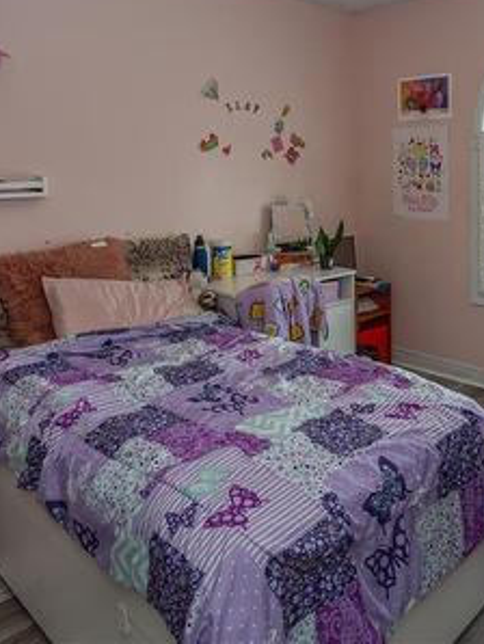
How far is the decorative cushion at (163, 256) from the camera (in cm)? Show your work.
Edges: (127, 256), (191, 256)
Actual size ≈ 32.1 cm
Size in pixels = 191 − 127 = 64 px
Focal length ≈ 630 px
Depth = focal length × actual size ÷ size in pixels = 630 × 32.1 ÷ 64 = 316.0 cm
